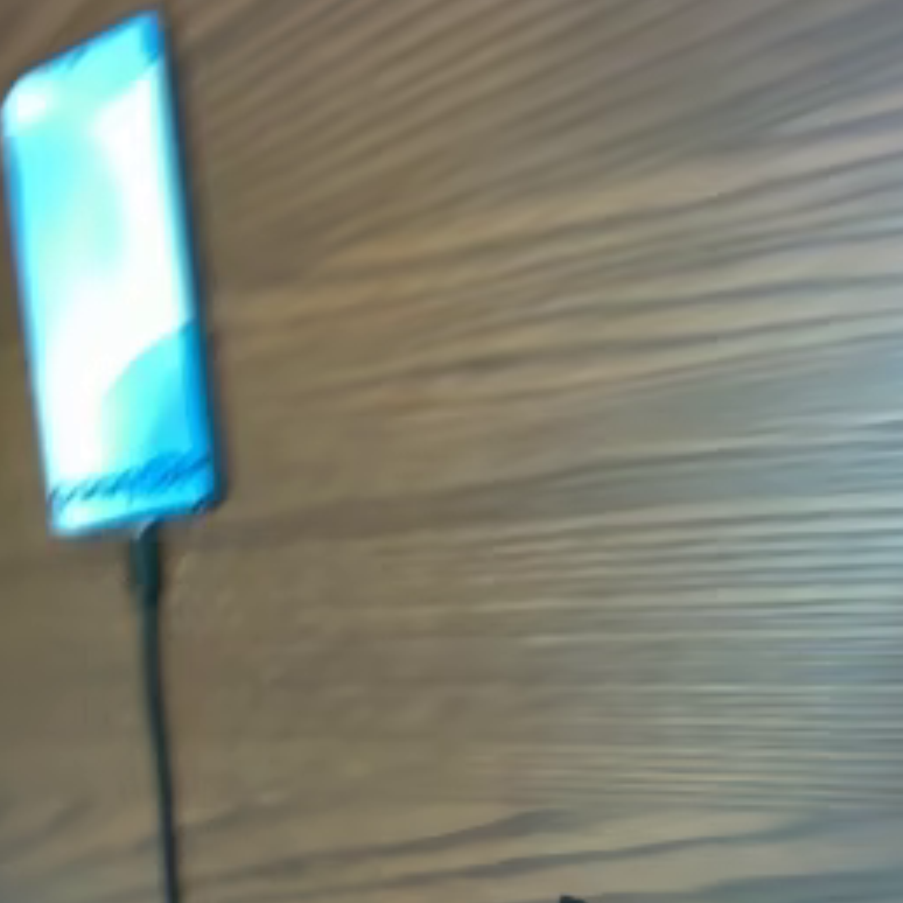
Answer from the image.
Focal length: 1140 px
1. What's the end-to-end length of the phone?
15.7 cm
